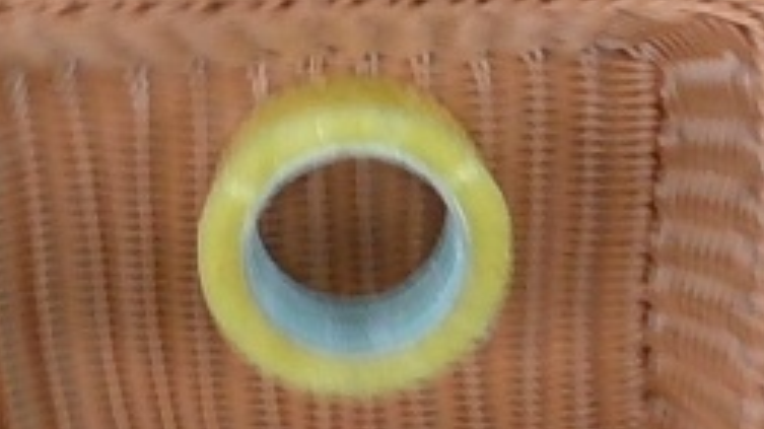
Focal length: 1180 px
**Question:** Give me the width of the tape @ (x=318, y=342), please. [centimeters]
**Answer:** 11.0 cm

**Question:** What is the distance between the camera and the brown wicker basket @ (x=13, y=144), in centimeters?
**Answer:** 46.0 cm

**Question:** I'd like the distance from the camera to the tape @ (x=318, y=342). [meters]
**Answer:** 0.436 m

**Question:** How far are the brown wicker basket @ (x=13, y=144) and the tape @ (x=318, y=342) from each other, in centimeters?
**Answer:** 14.2 cm

